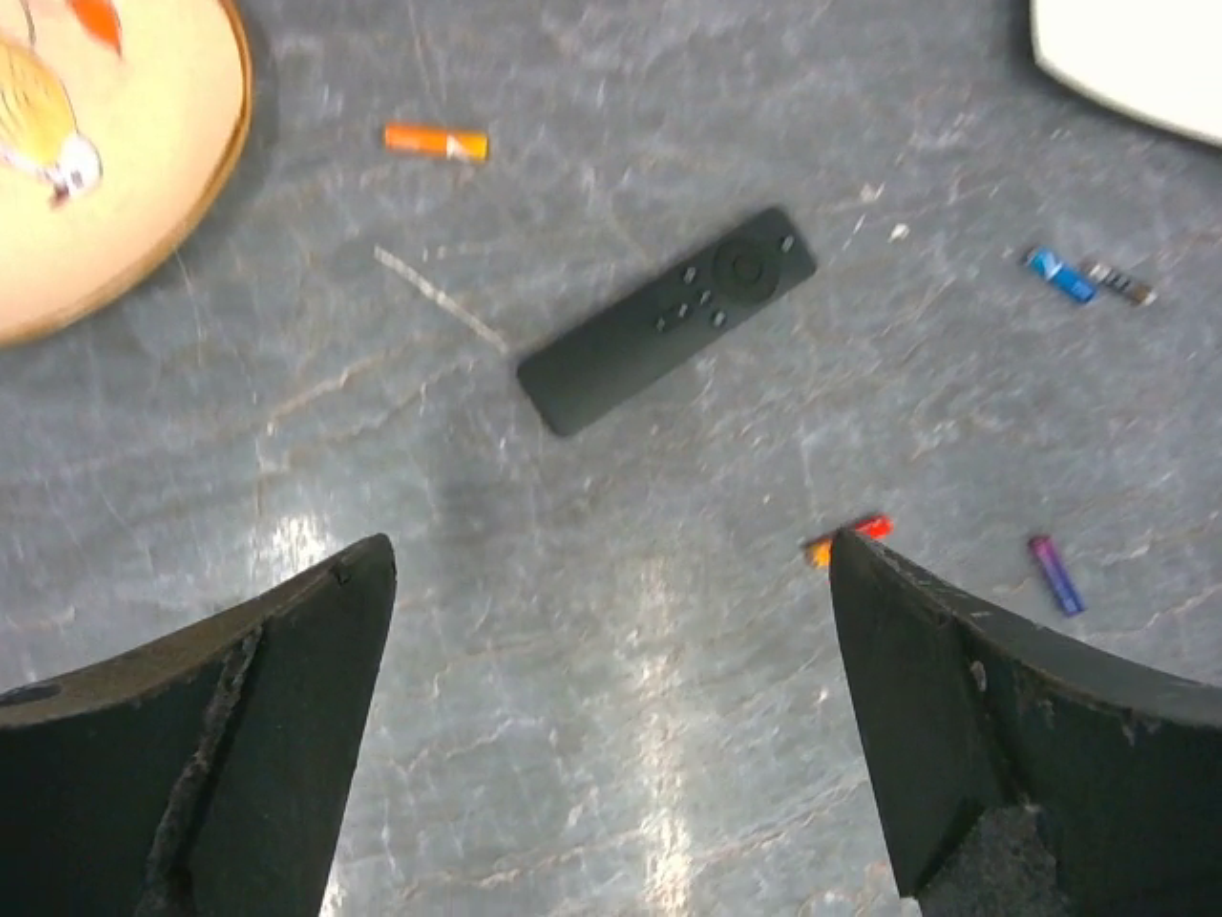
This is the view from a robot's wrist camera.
The physical width of the remote control @ 663,323 comes out to 37 millimeters.
The orange battery @ 405,138 and the remote control @ 663,323 sit about 137 millimeters from each other.
